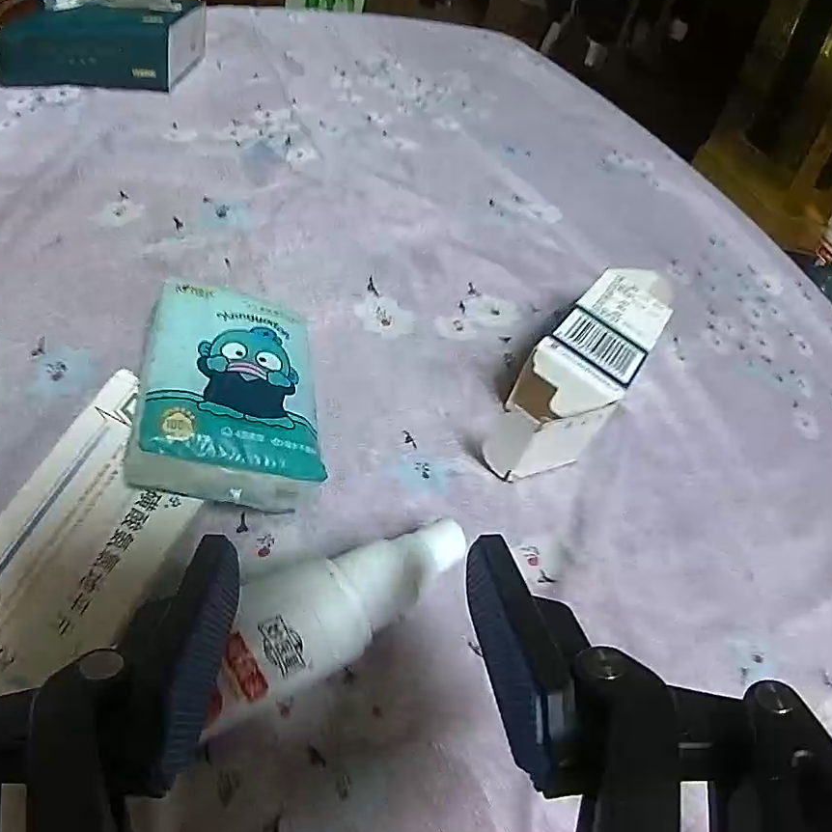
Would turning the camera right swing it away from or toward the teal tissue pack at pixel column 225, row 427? Away from.
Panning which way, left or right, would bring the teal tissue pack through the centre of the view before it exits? Left.
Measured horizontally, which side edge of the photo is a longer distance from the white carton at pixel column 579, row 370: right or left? Left.
